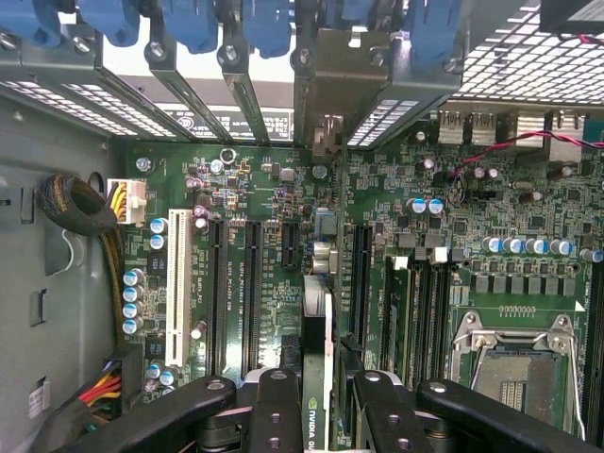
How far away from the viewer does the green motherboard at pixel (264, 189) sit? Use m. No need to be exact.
~0.21 meters
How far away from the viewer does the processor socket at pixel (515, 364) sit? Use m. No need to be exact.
~0.22 meters
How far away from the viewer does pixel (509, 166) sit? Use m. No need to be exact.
~0.21 meters
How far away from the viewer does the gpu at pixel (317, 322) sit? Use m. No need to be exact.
~0.13 meters
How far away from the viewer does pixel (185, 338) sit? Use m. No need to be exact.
~0.21 meters
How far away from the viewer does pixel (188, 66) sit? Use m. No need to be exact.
~0.11 meters
